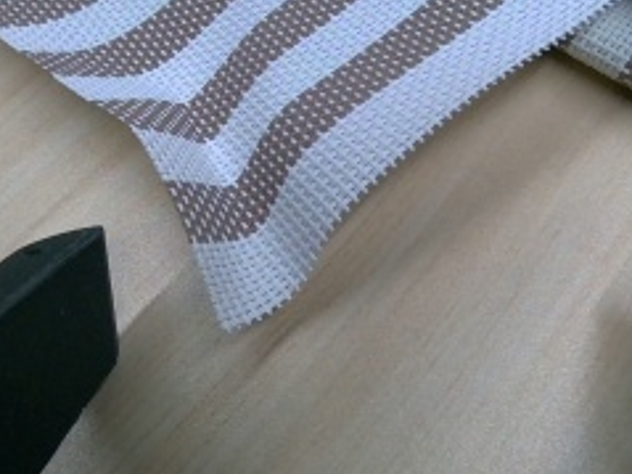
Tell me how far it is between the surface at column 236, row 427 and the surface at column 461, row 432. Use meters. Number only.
0.036

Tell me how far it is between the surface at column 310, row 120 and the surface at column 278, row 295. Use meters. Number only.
0.032

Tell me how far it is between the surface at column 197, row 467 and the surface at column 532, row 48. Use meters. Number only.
0.094

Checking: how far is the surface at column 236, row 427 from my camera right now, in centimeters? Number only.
9.5

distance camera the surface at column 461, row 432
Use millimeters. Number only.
93

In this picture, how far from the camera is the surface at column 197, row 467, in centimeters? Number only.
9.3

